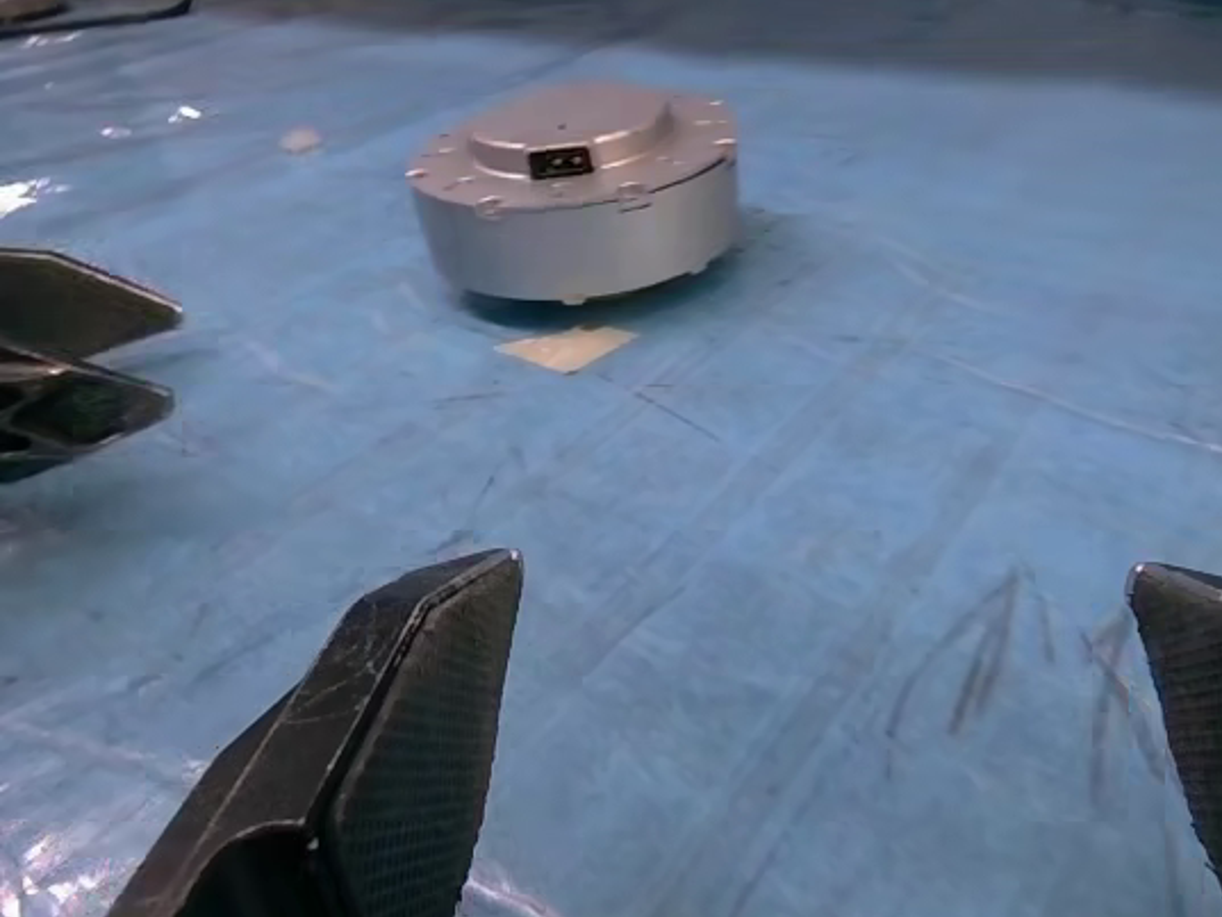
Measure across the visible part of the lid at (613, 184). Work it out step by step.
Real size ≈ 8.5 cm
Edge pixels: (421, 226), (735, 158)
Size in the image = sqrt((735 - 421)^2 + (226 - 158)^2) = 321 px
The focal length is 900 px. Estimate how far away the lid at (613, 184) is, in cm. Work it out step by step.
Depth = focal length * real size / size in the image = 900 * 8.5 / 321 = 23.8 cm
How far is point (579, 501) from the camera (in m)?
0.181
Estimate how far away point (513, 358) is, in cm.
23.1
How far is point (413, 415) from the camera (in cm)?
21.2
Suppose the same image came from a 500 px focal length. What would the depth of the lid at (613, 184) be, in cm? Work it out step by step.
Depth = focal length * real size / size in the image = 500 * 8.5 / 321 = 13.2 cm
